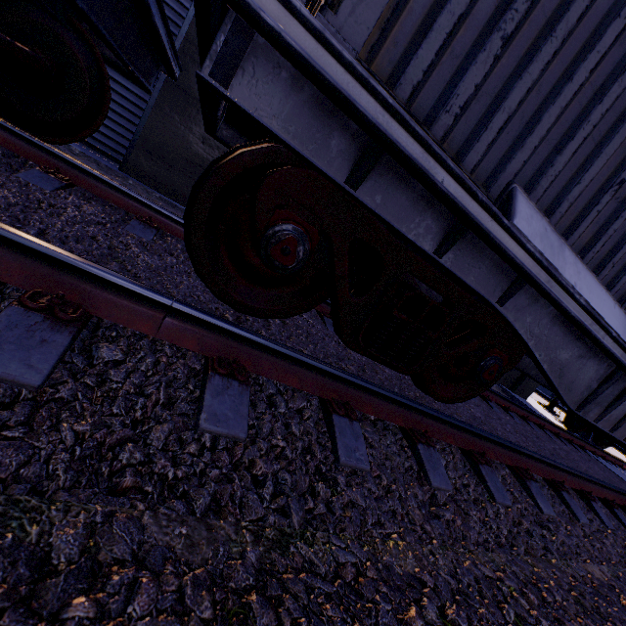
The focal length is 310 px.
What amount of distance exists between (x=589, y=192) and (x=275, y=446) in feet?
8.62

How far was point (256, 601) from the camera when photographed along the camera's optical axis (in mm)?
906

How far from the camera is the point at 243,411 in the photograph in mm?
1456

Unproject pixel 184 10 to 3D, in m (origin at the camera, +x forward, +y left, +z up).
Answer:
(4.86, 2.00, 4.70)

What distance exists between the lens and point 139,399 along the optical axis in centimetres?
124

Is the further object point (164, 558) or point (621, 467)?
point (621, 467)

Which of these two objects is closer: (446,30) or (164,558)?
(164,558)

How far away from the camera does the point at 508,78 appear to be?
5.46ft

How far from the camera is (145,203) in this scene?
3.09m

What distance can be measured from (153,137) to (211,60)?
492 centimetres

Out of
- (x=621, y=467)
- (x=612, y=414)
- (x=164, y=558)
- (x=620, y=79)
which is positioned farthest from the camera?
(x=621, y=467)

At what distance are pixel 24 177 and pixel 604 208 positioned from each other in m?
4.34

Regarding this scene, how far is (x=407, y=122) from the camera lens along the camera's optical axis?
1369 mm

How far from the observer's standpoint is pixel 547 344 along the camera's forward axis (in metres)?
2.55

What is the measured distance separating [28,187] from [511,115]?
3.24 meters

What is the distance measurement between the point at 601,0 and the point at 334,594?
3020mm

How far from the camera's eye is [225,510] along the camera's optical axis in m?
1.11

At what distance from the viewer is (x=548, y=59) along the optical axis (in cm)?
165

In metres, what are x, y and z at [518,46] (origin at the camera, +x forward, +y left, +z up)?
(1.62, -1.06, 1.38)

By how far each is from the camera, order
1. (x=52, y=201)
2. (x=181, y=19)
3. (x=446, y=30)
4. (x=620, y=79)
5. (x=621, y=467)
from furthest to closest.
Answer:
(x=621, y=467), (x=181, y=19), (x=52, y=201), (x=620, y=79), (x=446, y=30)

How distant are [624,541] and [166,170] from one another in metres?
7.97

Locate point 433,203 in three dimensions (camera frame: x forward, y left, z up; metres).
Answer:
(1.73, -0.67, 0.60)

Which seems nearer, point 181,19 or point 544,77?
point 544,77
